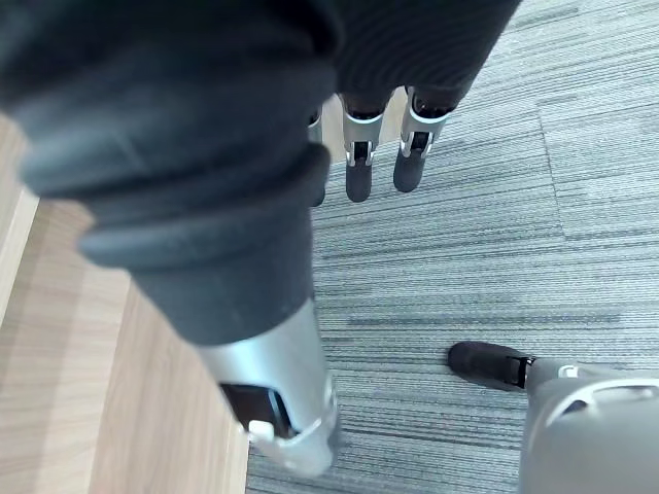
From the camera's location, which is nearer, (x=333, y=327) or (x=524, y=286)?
(x=524, y=286)

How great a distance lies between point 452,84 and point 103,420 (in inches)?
34.71

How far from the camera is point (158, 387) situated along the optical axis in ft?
2.151

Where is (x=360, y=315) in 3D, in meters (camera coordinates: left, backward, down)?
(-0.081, -0.608, 0.108)

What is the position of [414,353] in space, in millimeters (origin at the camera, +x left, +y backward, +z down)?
(-169, -554, 166)

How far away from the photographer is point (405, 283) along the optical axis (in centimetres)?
59.1

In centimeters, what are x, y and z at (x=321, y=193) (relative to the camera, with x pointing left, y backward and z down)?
(-0.1, -6.8, -1.4)

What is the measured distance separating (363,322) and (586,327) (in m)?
0.345

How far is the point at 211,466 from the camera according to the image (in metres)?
0.570

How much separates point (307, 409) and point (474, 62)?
96 millimetres

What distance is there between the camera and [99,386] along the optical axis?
693 mm

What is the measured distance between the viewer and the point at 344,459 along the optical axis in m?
0.551

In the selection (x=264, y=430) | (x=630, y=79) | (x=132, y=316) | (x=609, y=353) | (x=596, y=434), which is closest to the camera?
(x=264, y=430)

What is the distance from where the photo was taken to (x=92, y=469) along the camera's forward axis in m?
0.660

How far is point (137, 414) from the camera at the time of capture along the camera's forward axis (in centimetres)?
65.7

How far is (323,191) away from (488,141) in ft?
2.163

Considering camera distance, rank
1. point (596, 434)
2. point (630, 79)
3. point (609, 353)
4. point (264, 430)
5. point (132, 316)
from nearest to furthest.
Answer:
point (264, 430) → point (596, 434) → point (609, 353) → point (630, 79) → point (132, 316)

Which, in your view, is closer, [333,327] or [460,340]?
[460,340]

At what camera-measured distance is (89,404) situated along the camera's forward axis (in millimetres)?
670

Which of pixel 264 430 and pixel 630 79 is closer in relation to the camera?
pixel 264 430

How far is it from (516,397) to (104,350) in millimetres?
821

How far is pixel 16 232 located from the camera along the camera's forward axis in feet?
1.005

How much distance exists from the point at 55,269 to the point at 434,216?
0.769 m
